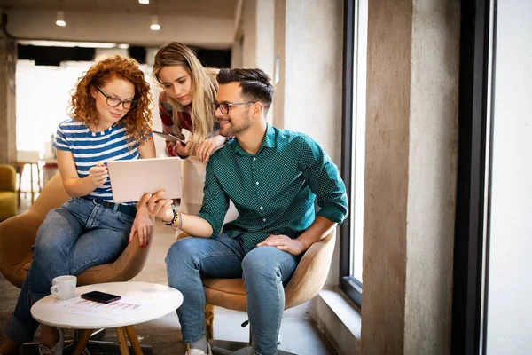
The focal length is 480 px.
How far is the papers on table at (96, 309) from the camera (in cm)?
164.3
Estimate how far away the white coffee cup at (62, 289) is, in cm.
174.0
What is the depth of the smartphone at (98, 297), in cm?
173.7
